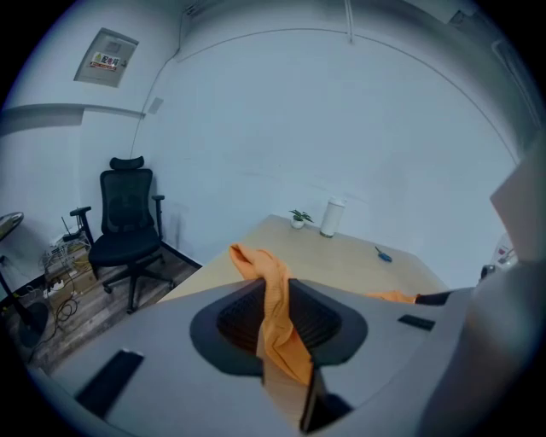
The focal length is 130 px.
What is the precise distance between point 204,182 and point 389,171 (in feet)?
3.867

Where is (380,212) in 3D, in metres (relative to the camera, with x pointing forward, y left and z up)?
(0.601, -0.588, 0.035)

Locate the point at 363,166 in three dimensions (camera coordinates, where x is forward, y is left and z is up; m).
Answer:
(0.572, -0.458, 0.274)

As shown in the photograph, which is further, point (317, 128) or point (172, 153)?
point (172, 153)

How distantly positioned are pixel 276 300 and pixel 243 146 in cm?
82.2

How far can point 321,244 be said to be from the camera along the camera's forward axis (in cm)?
51.4

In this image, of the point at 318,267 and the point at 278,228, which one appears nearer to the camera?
the point at 318,267

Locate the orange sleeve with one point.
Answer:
[256,260]

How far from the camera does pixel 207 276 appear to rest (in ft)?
0.814

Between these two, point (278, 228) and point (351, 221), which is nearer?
point (278, 228)

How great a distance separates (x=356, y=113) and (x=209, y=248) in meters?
1.377

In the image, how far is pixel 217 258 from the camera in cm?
31.3

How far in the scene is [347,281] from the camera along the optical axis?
0.319m

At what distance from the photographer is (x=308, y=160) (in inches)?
25.33

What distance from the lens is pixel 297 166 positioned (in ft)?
2.189

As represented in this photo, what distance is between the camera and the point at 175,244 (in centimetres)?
116.3

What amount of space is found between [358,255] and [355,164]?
45.7 centimetres

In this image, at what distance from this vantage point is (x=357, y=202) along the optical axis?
0.628m
